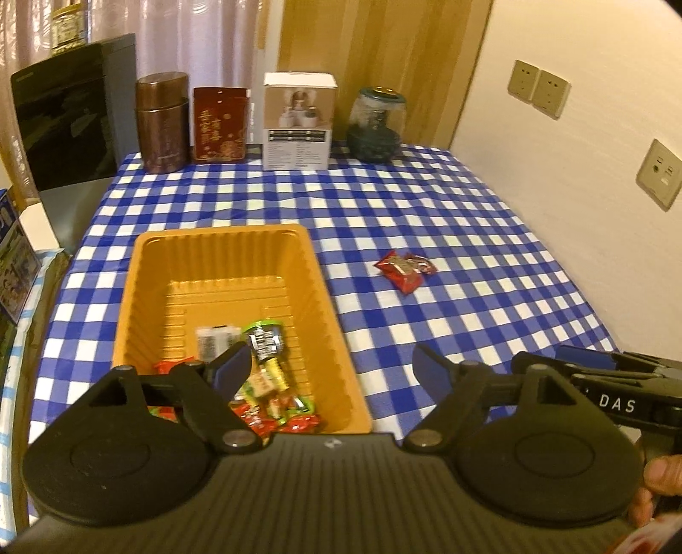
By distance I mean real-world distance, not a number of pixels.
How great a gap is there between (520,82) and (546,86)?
8.1cm

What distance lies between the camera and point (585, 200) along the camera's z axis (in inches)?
17.97

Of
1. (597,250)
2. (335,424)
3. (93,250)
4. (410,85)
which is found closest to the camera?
(335,424)

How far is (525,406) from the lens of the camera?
65 millimetres

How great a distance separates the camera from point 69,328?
293mm

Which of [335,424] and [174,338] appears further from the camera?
[174,338]

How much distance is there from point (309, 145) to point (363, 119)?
0.140 metres

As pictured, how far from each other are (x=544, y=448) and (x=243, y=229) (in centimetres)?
37.8

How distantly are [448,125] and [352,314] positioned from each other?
680 mm

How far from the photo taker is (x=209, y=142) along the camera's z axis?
0.569 metres

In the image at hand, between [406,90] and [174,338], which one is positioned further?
[406,90]

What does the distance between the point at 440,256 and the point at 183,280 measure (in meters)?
0.387

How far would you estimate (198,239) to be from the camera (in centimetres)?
36.3

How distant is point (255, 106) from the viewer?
61.6 cm

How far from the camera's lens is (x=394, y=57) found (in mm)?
618

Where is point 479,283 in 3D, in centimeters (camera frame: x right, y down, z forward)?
(23.2, 2.1, 46.4)

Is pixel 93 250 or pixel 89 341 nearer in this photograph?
pixel 89 341

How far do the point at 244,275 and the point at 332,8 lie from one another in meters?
0.580

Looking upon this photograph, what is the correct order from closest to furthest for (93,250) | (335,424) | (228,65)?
(335,424) → (93,250) → (228,65)

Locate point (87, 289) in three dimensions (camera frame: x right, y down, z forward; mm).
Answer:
(-333, 27, 339)

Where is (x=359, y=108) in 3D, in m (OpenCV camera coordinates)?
(0.059, -0.346, 0.618)

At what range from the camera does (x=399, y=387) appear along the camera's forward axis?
0.326 meters

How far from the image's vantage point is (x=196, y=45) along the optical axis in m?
1.074
